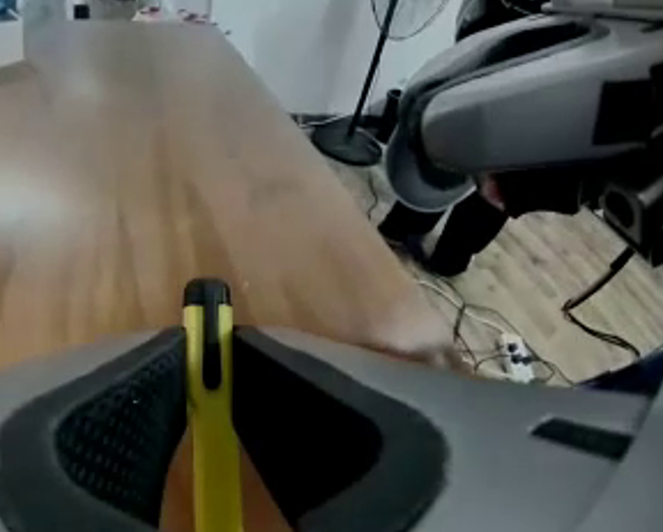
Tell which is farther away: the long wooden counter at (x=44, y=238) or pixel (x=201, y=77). pixel (x=201, y=77)
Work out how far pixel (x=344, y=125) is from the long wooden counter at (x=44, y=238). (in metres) 2.089 m
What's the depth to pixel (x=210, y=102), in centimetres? 34.2 cm
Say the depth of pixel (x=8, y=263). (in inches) 5.7 in
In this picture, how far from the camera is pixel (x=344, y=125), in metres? 2.060 m
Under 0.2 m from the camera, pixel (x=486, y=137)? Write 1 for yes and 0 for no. 1
